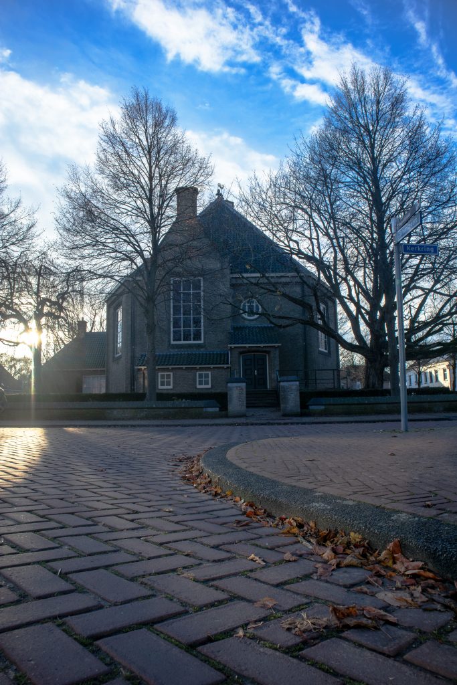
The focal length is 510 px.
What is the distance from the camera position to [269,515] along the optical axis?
427 cm

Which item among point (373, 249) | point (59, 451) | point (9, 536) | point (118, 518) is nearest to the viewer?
point (9, 536)

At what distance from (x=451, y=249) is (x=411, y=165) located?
3853mm

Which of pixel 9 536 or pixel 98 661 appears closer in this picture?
pixel 98 661

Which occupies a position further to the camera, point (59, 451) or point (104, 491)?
point (59, 451)

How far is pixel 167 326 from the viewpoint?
1296 inches

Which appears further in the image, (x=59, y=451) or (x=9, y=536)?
(x=59, y=451)

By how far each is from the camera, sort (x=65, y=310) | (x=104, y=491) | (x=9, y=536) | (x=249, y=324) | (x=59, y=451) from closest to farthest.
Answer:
(x=9, y=536), (x=104, y=491), (x=59, y=451), (x=65, y=310), (x=249, y=324)

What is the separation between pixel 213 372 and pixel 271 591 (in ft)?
95.7

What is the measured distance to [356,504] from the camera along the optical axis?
364 cm

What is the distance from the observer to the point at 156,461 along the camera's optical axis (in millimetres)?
8031

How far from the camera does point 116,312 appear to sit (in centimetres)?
3772

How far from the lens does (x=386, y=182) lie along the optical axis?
21.4m

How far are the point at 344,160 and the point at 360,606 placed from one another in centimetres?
2153

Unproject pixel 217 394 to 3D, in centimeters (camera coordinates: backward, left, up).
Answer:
(-2745, 58, -280)

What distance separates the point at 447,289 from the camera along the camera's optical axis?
22.5 m

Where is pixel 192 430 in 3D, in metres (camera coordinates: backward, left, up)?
(-15.86, 1.13, -2.75)

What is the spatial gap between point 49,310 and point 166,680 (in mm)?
29815

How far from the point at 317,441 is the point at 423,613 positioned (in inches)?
255

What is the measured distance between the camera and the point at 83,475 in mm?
6293

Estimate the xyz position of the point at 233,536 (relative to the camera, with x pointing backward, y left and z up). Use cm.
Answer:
(-354, -3, -135)

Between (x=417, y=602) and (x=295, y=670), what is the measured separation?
90 cm

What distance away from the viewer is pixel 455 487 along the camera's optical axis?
13.5 ft
